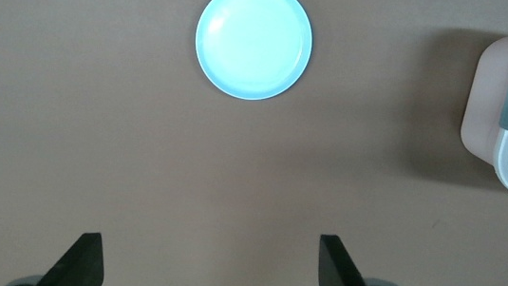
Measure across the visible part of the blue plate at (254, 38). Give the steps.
Actual span ≈ 18.6 cm
Edges: (196, 40), (311, 40)
Span in pixels = 311 - 196 = 115 px
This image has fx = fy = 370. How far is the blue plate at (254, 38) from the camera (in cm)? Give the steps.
Distance = focal length × actual span / span in pixels = 370 × 18.6 / 115 = 59.8 cm
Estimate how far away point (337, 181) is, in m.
0.643
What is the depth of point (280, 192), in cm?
65.2
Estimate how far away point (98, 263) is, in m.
0.148
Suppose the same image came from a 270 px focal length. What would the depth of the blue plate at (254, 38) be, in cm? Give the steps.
Distance = focal length × actual span / span in pixels = 270 × 18.6 / 115 = 43.7 cm
